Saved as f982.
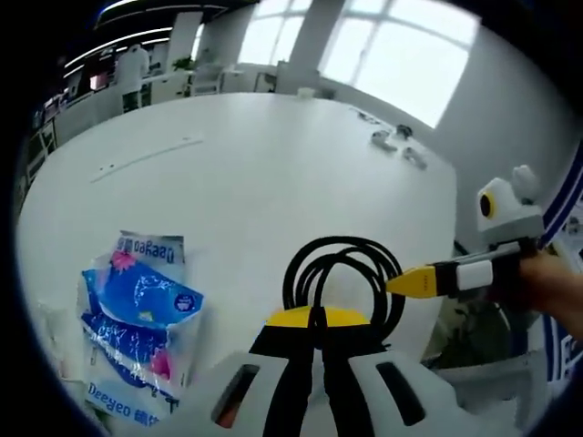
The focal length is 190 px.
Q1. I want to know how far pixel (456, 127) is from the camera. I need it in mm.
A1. 1335

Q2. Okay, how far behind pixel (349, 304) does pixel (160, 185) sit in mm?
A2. 38

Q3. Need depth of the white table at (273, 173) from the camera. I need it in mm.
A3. 344

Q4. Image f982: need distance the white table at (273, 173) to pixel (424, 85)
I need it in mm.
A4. 2135

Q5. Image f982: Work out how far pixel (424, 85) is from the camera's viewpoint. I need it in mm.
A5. 1368

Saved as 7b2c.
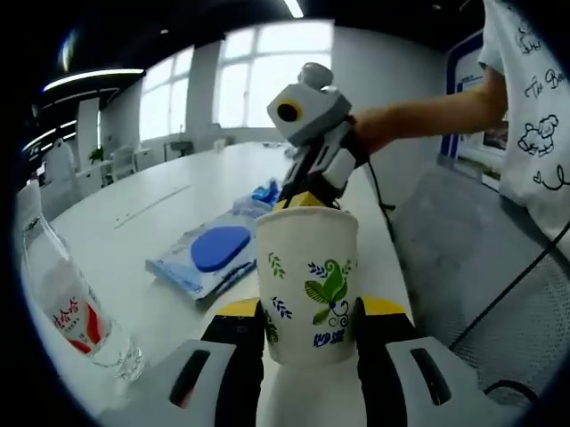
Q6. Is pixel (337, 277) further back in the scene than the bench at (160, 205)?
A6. nope

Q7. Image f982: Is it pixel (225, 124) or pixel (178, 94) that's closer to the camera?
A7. pixel (225, 124)

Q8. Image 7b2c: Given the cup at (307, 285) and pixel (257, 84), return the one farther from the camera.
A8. pixel (257, 84)

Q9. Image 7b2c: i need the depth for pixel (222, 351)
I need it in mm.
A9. 53

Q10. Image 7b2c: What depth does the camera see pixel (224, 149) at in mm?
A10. 1302

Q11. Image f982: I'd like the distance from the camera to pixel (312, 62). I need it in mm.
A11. 2023

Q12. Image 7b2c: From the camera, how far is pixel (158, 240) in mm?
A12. 256

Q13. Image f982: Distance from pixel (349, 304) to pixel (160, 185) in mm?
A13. 331

